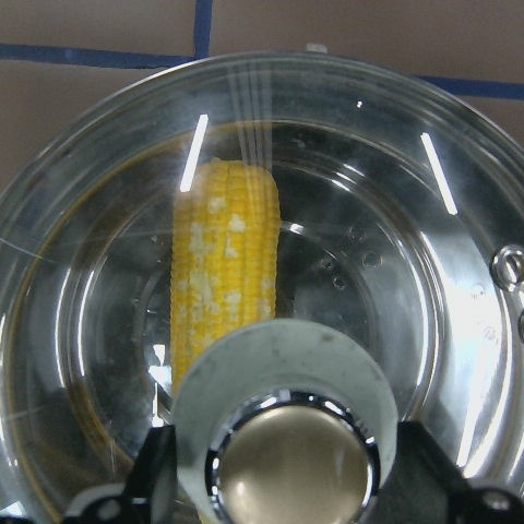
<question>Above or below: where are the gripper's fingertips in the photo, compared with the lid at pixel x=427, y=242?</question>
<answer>Below</answer>
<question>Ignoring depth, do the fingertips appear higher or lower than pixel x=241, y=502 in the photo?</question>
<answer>Higher</answer>
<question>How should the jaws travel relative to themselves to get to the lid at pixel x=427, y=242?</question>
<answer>Right 72 millimeters, then up 58 millimeters, then forward 83 millimeters</answer>
